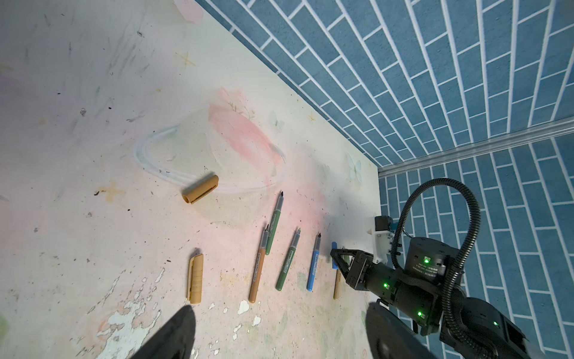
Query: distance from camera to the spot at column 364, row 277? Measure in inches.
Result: 15.1 inches
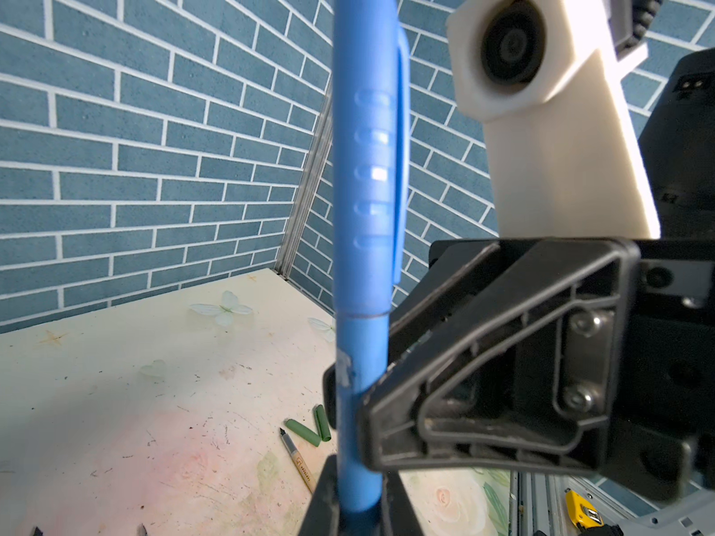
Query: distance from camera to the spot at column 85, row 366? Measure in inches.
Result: 15.4 inches
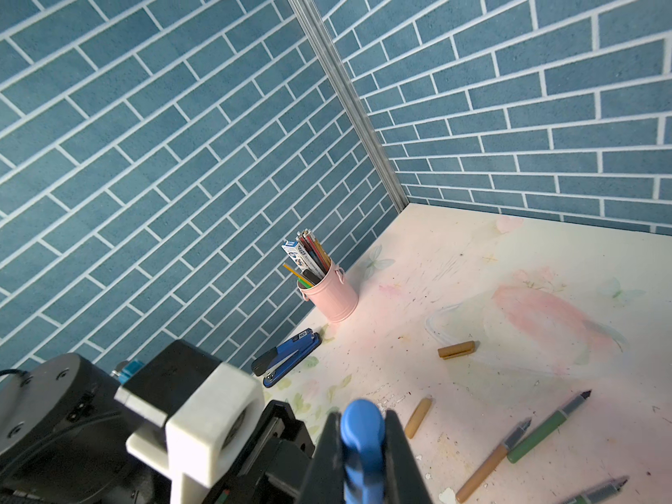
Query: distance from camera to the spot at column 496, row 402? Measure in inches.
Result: 14.2 inches
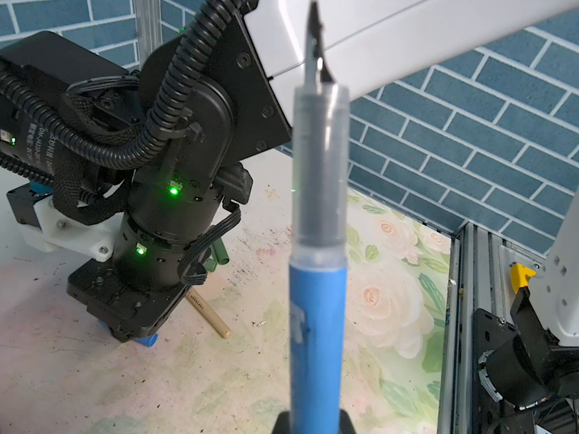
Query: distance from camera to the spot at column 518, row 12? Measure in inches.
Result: 4.7 inches
